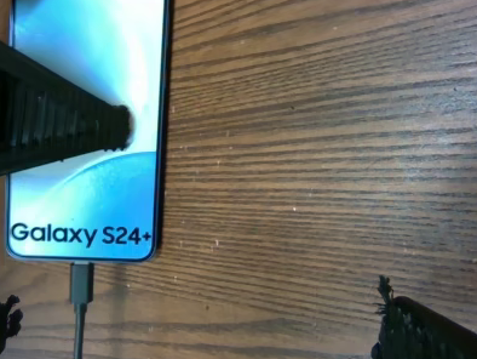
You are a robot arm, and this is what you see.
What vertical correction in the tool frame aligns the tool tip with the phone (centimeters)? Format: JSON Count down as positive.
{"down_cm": -6.4}

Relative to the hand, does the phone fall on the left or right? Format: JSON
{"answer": "left"}

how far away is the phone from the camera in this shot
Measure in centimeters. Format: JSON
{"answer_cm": 19.7}

